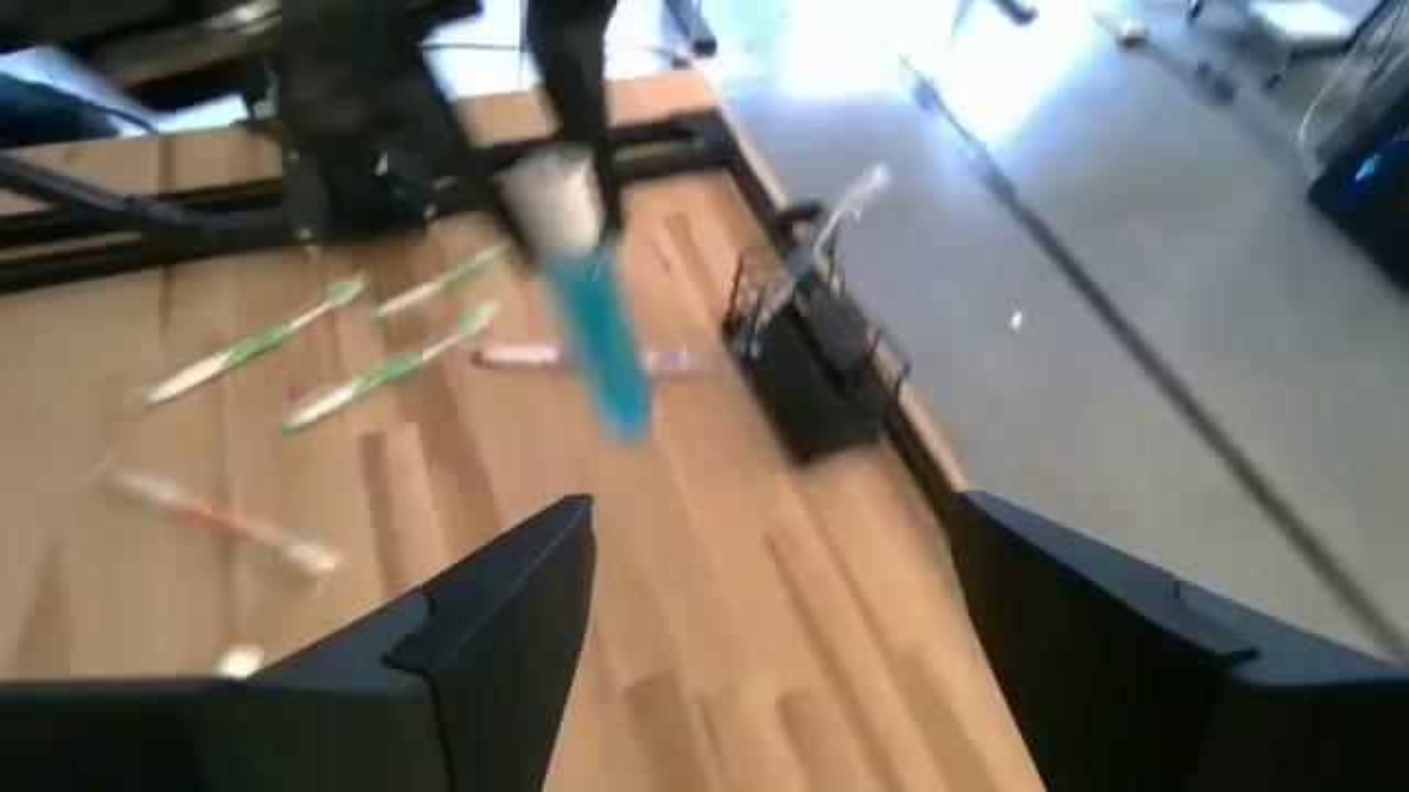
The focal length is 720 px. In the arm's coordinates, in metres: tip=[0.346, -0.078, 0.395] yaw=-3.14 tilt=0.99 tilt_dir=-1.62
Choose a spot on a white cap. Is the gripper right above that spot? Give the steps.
White cap: at (551, 179)
Where the gripper would land: below the image
Error right in the image: about -0.056 m
Error up in the image: about 0.114 m
Image right, in the arm's axes = (cos(yaw), sin(yaw)) = (cos(-3.14), sin(-3.14)) = (-1.000, -0.002)
Image up, in the arm's axes = (-sin(yaw), cos(yaw)) = (0.002, -1.000)
Move = error right * image right + error up * image up = -0.056 * (-1.000, -0.002) + 0.114 * (0.002, -1.000) = (0.056, -0.114) m
Target = tip + move = (0.346, -0.078) + (0.056, -0.114) = (0.402, -0.192) m
Length of the move = sqrt(0.056^2 + (-0.114)^2) = 0.127 m
Lined up (within 0.02 m)? 0.127 >= 0.02, so no
